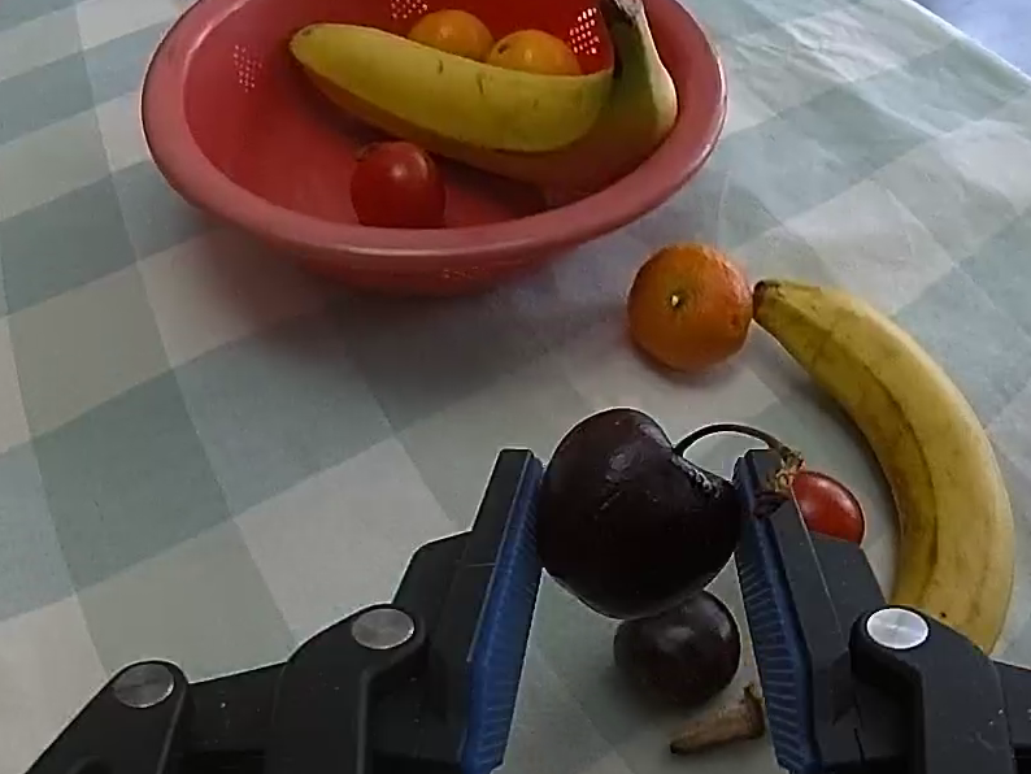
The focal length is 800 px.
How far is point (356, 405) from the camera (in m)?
0.224
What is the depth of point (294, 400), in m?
0.221
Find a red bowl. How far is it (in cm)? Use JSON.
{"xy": [246, 140], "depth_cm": 26.5}
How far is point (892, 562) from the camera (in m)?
0.216
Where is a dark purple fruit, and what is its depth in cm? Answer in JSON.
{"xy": [635, 527], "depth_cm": 10.6}
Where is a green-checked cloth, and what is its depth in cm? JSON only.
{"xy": [22, 427], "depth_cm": 19.1}
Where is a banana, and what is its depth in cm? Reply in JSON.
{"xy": [917, 422], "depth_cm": 22.2}
